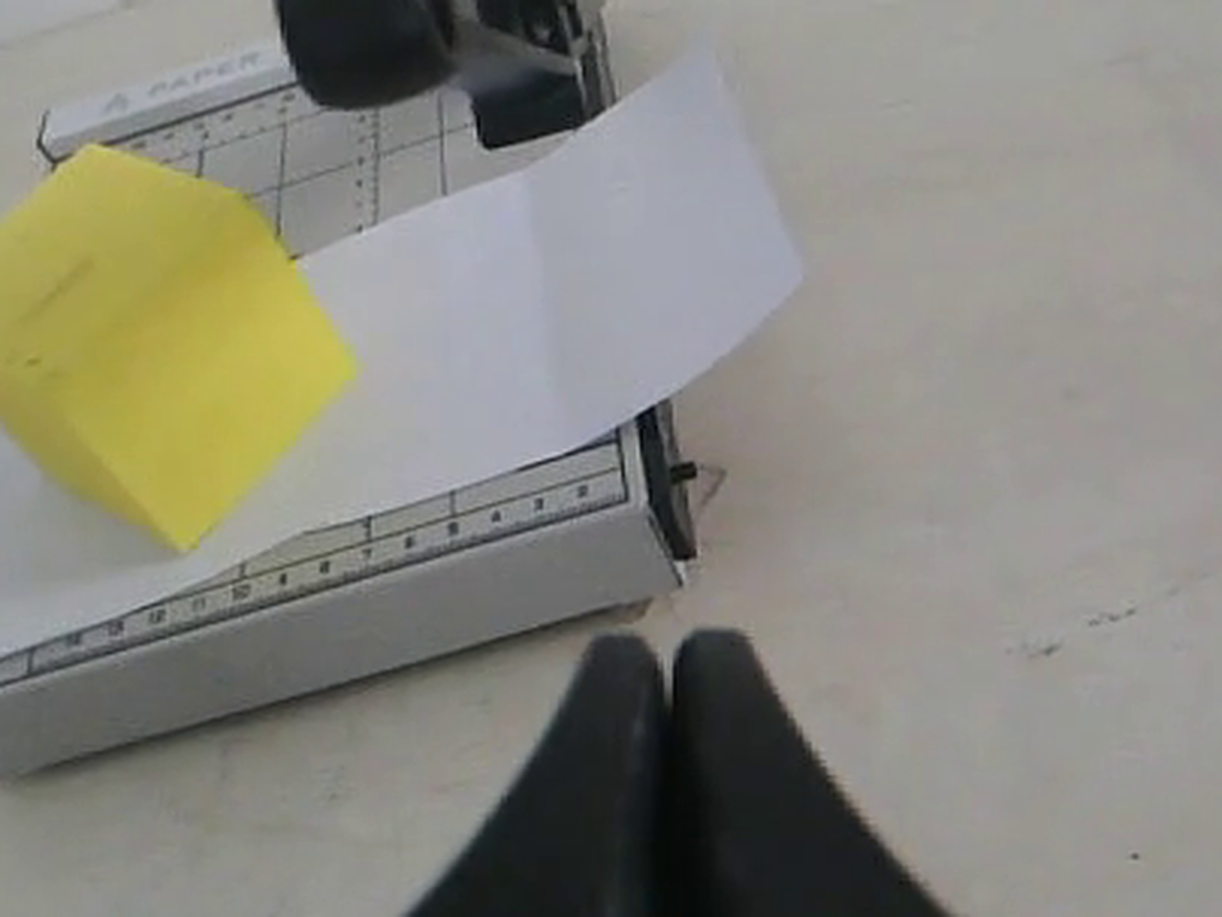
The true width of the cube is 8.4 cm.
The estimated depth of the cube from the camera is 31.8 cm.
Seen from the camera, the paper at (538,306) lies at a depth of 36.8 cm.
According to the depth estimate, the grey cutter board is 32.1 cm from the camera.
